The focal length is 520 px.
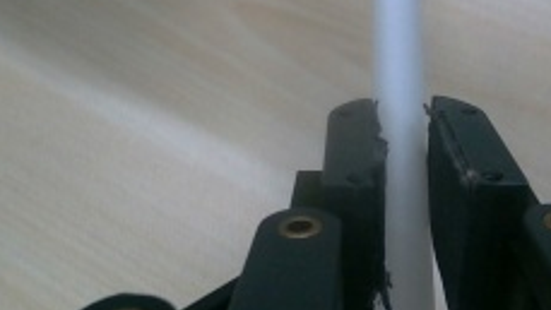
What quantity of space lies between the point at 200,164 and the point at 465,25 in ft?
0.357

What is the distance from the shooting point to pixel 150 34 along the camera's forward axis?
0.202 m

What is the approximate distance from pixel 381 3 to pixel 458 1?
95 mm

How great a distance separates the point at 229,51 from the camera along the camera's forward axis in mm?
194

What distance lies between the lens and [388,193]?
0.303 ft

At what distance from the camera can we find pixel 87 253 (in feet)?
0.545

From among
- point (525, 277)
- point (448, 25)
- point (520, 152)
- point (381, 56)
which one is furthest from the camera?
point (448, 25)

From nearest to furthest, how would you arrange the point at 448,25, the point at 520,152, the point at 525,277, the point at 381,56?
the point at 525,277 < the point at 381,56 < the point at 520,152 < the point at 448,25

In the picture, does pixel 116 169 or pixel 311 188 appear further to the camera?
pixel 116 169

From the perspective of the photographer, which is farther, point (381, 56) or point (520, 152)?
point (520, 152)

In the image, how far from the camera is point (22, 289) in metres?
0.164

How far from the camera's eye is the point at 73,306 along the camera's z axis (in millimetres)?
160

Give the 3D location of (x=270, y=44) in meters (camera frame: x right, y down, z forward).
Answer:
(-0.001, -0.041, 0.193)

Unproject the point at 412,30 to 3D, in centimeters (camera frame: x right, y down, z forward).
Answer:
(3.0, -2.7, 10.8)

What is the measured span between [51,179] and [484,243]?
146 millimetres

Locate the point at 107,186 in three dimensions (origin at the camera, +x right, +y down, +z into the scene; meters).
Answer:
(-0.052, 0.009, 0.175)

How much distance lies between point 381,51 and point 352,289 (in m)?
0.051

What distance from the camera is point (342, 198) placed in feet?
0.255

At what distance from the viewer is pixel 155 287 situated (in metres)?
0.159

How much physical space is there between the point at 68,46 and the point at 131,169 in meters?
0.061

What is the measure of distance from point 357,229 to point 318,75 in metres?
0.113

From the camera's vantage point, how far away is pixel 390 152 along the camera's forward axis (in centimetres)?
9.5
